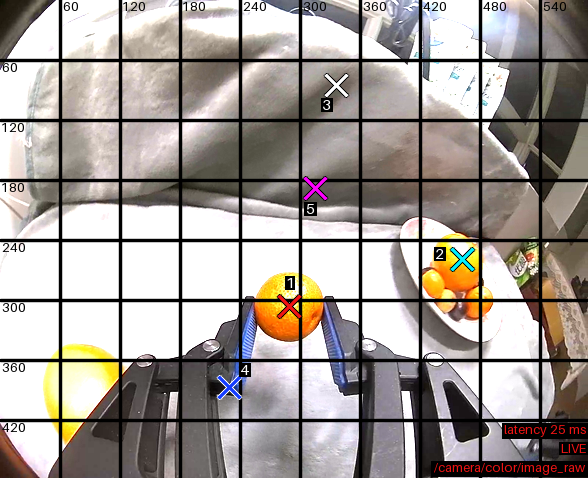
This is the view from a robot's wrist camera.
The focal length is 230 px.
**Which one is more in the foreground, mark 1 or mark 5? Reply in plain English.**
Mark 1 is in front.

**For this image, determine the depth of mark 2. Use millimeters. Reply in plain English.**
190 millimeters, roughly.

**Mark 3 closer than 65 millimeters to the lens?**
no

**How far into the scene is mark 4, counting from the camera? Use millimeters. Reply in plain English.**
Around 64 millimeters.

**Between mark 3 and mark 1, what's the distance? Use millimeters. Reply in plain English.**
Roughly 182 millimeters.

